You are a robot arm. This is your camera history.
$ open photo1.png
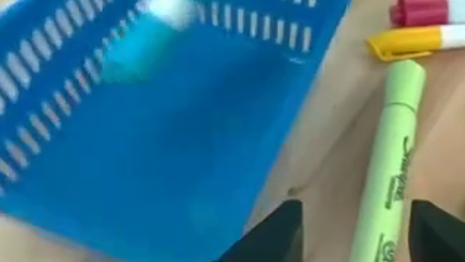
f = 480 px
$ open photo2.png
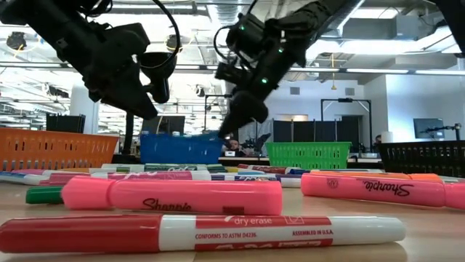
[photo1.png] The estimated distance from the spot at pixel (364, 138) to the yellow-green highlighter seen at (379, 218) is 1.9 inches.
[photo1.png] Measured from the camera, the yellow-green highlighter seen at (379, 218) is 7.0 inches away.
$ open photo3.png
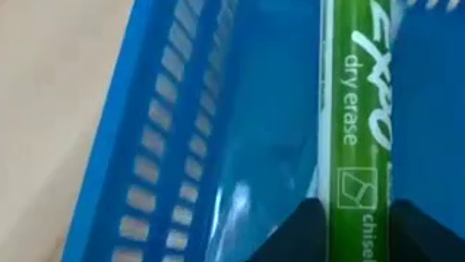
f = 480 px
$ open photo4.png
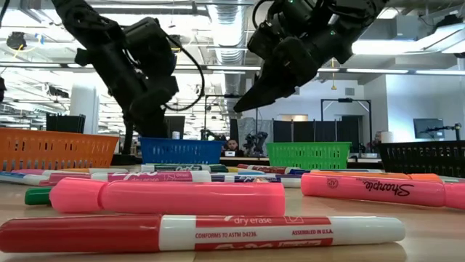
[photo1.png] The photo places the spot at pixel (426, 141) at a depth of 8.3 inches.
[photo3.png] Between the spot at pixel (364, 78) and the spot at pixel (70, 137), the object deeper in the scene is the spot at pixel (70, 137).
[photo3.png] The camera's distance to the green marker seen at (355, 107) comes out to 3.9 inches.
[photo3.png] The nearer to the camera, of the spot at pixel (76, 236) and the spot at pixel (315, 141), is the spot at pixel (76, 236).
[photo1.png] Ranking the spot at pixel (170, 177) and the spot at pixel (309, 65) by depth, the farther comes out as the spot at pixel (170, 177).
